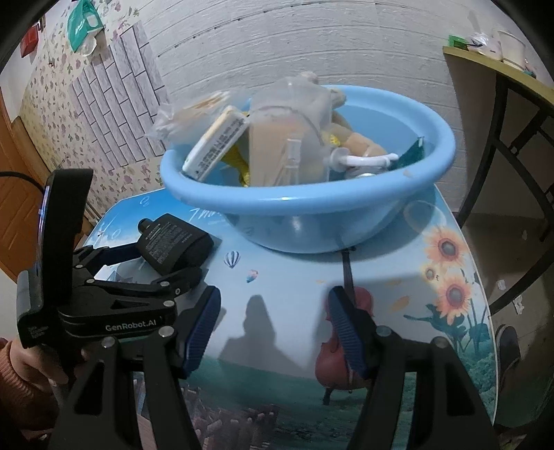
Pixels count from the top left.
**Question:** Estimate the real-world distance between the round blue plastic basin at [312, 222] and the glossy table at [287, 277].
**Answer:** 0.065 m

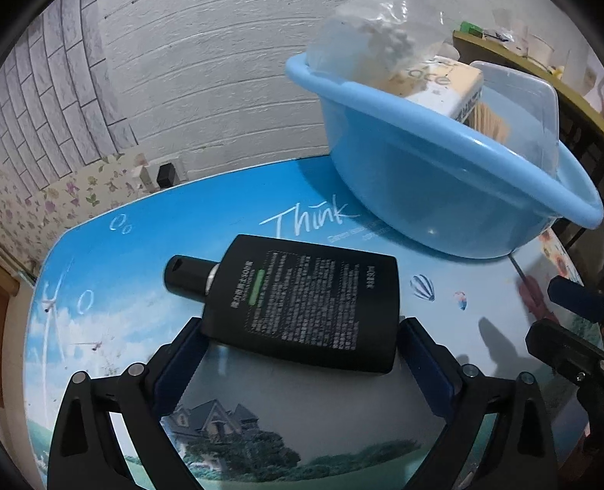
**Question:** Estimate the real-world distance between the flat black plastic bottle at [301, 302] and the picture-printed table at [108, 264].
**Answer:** 0.161 m

